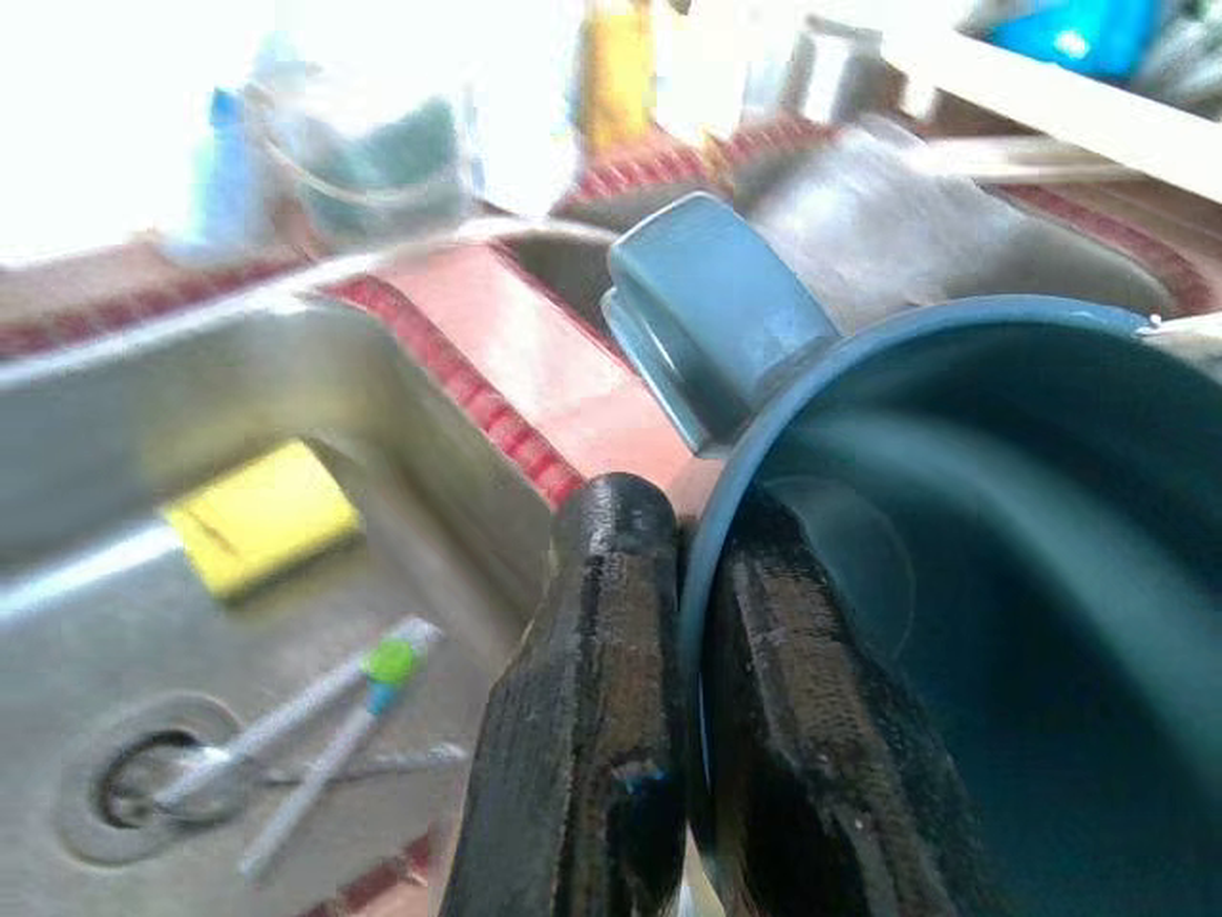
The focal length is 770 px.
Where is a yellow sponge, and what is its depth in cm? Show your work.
Pixel: (262, 516)
Edges: (237, 468), (289, 570)
Size in pixels = sqrt((289 - 237)^2 + (570 - 468)^2) = 114 px
True size: about 7.1 cm
Distance = focal length * true size / size in pixels = 770 * 7.1 / 114 = 48.0 cm
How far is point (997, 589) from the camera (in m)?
0.11
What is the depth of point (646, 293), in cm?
9.2
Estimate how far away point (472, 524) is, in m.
0.42
